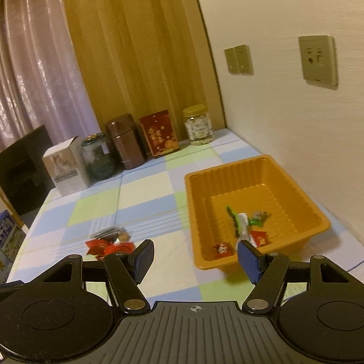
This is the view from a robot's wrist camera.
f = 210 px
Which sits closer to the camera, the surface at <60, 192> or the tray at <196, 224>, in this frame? The tray at <196, 224> is nearer.
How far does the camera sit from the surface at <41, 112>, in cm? About 141.8 centimeters from the camera.
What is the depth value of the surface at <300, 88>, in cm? Somewhere near 33.3 centimeters.
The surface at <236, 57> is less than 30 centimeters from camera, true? no
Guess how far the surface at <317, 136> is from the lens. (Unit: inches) 13.2 inches from the camera.
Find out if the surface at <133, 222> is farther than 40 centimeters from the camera yes
